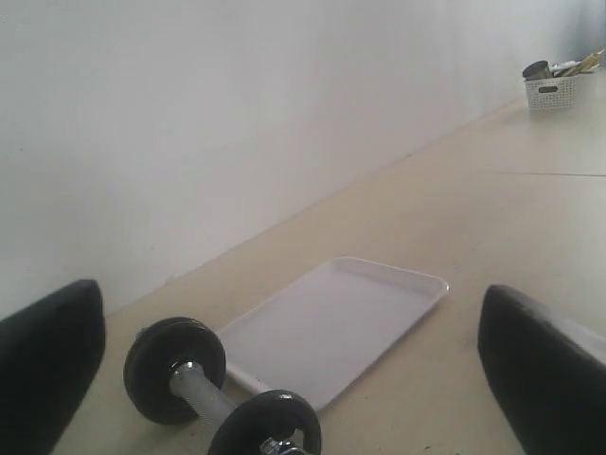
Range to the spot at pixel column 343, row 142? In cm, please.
87.1 cm
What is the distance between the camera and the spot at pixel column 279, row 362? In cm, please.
45.7 cm
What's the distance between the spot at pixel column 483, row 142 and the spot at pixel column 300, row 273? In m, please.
0.557 m
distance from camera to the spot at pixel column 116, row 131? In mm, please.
601 mm
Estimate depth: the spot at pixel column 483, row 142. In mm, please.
958 mm
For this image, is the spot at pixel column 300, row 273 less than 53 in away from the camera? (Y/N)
Y
